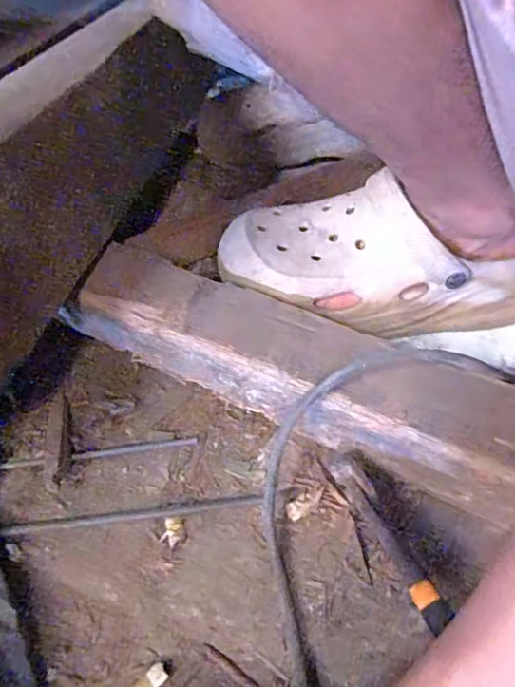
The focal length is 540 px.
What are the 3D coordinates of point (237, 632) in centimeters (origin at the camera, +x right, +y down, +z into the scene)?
(-1.2, 16.2, 30.1)

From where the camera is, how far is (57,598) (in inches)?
12.41

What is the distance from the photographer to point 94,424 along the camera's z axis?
15.65 inches

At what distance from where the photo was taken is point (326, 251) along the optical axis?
432 mm

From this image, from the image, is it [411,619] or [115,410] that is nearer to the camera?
[411,619]

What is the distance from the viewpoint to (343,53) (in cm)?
23.0

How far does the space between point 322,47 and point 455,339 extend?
0.295 metres

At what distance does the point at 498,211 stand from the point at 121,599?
0.354m

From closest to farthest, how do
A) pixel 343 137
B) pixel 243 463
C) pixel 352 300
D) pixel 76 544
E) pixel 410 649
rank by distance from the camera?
pixel 410 649 < pixel 76 544 < pixel 243 463 < pixel 352 300 < pixel 343 137

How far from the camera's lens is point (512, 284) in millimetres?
449

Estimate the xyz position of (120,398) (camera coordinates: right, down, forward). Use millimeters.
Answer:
(-107, 43, 415)

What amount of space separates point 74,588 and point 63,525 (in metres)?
0.041

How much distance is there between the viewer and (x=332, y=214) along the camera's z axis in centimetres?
44.1

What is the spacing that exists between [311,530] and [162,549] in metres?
0.094

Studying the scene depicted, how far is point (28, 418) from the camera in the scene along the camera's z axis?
0.393 m

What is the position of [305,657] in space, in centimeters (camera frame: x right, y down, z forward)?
(2.5, 16.7, 28.7)

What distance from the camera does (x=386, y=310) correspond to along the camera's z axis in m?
0.436

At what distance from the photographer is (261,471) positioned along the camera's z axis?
37.3 centimetres

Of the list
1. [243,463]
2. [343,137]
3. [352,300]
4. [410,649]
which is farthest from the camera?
[343,137]

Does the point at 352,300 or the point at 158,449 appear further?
the point at 352,300

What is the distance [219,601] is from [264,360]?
0.152 metres

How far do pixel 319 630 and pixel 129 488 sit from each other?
5.89 inches

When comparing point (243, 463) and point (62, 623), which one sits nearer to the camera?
point (62, 623)
